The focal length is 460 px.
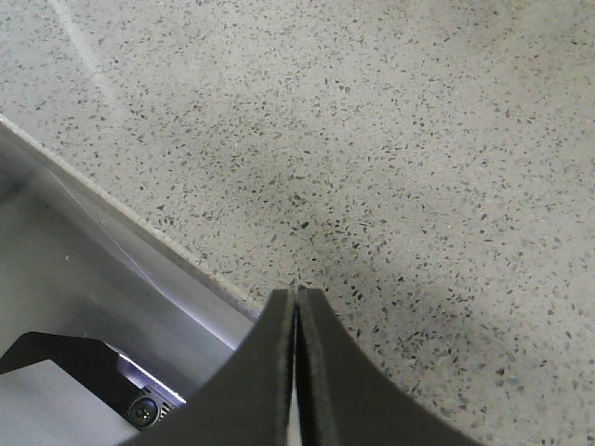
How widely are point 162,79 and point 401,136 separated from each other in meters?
0.127

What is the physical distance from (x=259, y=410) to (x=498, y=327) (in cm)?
15.4

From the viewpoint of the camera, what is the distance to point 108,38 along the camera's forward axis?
25.3cm

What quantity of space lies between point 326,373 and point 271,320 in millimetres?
22

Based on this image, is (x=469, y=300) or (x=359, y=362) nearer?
(x=359, y=362)

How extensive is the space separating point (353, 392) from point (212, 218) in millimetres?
147

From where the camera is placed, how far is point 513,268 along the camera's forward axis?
20.0cm

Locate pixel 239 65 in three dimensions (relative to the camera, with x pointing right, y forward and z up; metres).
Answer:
(-0.030, 0.247, 0.079)

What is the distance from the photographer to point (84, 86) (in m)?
0.238

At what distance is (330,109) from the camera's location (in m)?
0.236

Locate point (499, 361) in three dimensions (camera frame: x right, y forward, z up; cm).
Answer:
(8.1, 18.3, -5.9)

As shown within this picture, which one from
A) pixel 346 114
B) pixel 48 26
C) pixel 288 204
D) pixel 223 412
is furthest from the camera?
pixel 48 26

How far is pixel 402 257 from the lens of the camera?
0.201 metres

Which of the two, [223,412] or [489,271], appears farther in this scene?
[489,271]

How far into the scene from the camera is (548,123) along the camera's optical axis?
0.234 meters

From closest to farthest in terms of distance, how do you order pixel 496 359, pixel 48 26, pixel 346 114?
pixel 496 359 < pixel 346 114 < pixel 48 26

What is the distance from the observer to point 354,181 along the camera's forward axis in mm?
217

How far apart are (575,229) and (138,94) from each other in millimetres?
220

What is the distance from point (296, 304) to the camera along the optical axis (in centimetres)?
10.3

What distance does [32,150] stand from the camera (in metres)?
0.223

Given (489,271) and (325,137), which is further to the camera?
(325,137)

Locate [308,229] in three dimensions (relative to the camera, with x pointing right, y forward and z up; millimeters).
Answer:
(6, 206, -8)

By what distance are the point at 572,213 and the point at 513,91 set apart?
7.2cm
